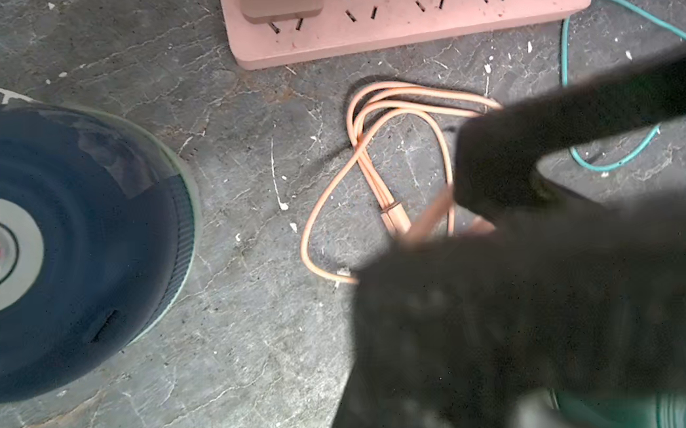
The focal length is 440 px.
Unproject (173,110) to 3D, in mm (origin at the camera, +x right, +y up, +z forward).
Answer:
(-91, 54, 246)

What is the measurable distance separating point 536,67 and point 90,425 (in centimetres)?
31.6

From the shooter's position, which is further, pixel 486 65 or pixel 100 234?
pixel 486 65

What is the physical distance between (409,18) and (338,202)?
0.354 feet

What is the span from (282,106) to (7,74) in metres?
0.13

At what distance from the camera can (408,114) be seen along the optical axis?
266 mm

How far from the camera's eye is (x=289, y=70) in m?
0.25

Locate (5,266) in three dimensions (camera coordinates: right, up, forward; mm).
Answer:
(-90, -12, 135)

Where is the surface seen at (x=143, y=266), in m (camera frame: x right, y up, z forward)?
(-0.060, -0.013, 0.148)

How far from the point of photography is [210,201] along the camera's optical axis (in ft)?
0.83

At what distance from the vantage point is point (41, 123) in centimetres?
13.7

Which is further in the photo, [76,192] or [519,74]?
[519,74]

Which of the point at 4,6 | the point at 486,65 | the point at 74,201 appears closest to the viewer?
the point at 74,201

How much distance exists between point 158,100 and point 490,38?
205 millimetres

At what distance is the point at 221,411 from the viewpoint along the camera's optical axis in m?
0.26

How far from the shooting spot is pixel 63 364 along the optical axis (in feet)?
0.47

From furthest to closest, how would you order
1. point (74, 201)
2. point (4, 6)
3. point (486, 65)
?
1. point (486, 65)
2. point (4, 6)
3. point (74, 201)

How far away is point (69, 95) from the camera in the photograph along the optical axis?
239 millimetres

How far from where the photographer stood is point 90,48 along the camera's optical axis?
0.24 m

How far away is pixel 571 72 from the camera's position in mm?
283

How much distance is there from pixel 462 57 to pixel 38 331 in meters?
0.24

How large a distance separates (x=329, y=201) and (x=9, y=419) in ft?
0.58

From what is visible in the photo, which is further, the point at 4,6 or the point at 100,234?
the point at 4,6
